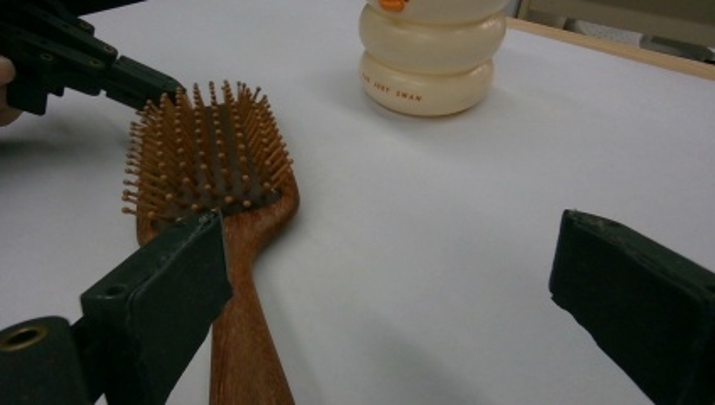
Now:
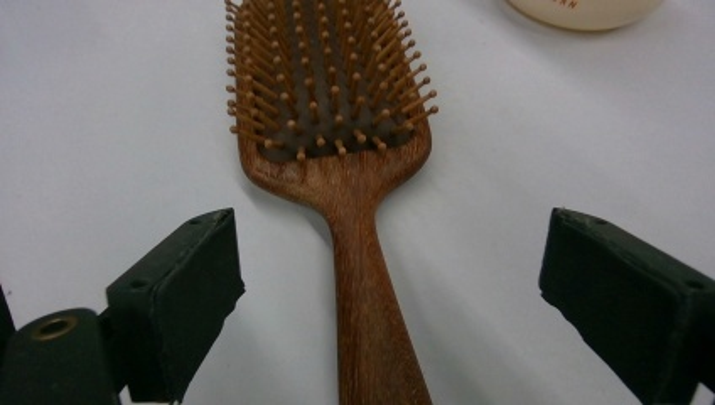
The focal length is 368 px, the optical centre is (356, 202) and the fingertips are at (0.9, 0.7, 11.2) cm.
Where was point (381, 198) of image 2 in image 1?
[259, 249]
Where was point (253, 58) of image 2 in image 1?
[149, 157]
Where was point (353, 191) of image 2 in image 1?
[229, 244]
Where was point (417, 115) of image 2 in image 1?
[281, 178]
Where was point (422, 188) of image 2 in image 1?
[298, 239]
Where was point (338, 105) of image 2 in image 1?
[214, 180]
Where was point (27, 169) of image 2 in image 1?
out of view
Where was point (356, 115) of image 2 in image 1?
[230, 186]
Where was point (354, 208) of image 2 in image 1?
[230, 256]
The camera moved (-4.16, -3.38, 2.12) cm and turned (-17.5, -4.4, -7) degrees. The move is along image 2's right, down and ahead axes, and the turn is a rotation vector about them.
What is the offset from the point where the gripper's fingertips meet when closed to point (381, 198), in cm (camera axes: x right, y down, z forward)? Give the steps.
Match in image 1: (259, 249)
Lens distortion: small
With the camera's turn undone = (259, 249) rotated by (17.5, 4.4, 7) degrees = (290, 126)
Disparity in x = 290 − 381 = -91 px
Pixels from centre = 290 − 356 = -66 px
Depth = (focal length × move right − pixels from centre × move ahead) / disparity = (368 × (-4.16) − (-66) × 2.12) / (-91) = (-1530.88 − (-139.92)) / (-91) = -1390.96 / (-91) = 15.3 cm
Right of the camera = (x − centre x) × depth / focal length = (381 − 356) × 15.3 / 368 = 1.0 cm
Down from the camera = (y − centre y) × depth / focal length = (198 − 202) × 15.3 / 368 = -0.2 cm
From the fingertips = (right, down, depth) − fingertips = (1.0, -0.2, 15.3) − (0.9, 0.7, 11.2) = (0.1, -0.9, 4.1) cm
If I closed now, would that point be between the fingertips? no
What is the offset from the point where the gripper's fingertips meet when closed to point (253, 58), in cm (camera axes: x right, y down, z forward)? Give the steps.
Match in image 1: (149, 157)
Lens distortion: small
With the camera's turn undone = (149, 157) rotated by (17.5, 4.4, 7) degrees = (181, 13)
Disparity in x = 181 − 253 = -72 px
Pixels from centre = 181 − 356 = -175 px
Depth = (focal length × move right − pixels from centre × move ahead) / disparity = (368 × (-4.16) − (-175) × 2.12) / (-72) = (-1530.88 − (-371)) / (-72) = -1159.88 / (-72) = 16.1 cm
Right of the camera = (x − centre x) × depth / focal length = (253 − 356) × 16.1 / 368 = -4.5 cm
Down from the camera = (y − centre y) × depth / focal length = (58 − 202) × 16.1 / 368 = -6.3 cm
From the fingertips = (right, down, depth) − fingertips = (-4.5, -6.3, 16.1) − (0.9, 0.7, 11.2) = (-5.4, -7.0, 4.9) cm
If I closed now, would that point be between the fingertips? no
